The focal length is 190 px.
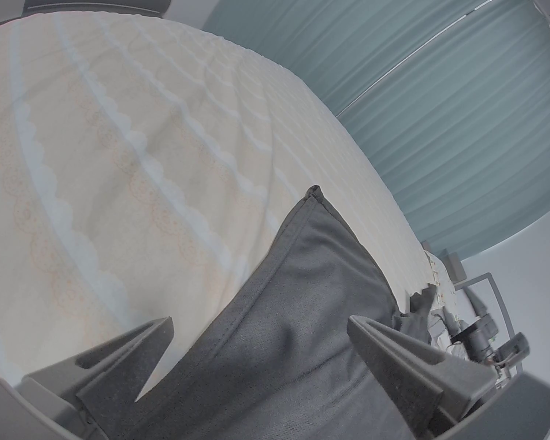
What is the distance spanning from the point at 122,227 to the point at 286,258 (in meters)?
0.138

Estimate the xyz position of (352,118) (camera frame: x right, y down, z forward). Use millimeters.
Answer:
(602, -777, 1315)

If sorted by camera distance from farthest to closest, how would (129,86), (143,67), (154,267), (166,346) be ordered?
(143,67) → (129,86) → (154,267) → (166,346)

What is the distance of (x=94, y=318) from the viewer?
0.066 metres

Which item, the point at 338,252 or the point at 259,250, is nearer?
the point at 259,250

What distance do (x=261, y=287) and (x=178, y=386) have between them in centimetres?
9.0

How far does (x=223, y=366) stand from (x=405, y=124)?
1.666 metres

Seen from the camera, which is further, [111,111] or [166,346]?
[111,111]

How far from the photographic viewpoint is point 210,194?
0.159 metres

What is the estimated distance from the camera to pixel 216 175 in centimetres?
17.4

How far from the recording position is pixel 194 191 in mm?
149

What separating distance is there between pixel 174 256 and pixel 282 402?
132 mm

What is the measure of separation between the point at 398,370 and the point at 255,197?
178 mm

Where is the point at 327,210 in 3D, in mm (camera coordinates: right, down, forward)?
(81, -15, 291)

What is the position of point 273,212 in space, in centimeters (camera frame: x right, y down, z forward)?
(-0.1, -0.9, 20.7)

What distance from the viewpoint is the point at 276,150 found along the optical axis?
0.284 meters

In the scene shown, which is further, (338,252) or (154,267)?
(338,252)

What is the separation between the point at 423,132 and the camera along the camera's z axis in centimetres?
113.7

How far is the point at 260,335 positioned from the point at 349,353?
4.83 inches

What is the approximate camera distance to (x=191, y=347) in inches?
3.60

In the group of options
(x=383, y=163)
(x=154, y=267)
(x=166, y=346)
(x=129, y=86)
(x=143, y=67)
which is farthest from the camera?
(x=383, y=163)

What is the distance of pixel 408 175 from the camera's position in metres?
1.319

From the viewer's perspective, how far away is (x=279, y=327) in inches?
5.32
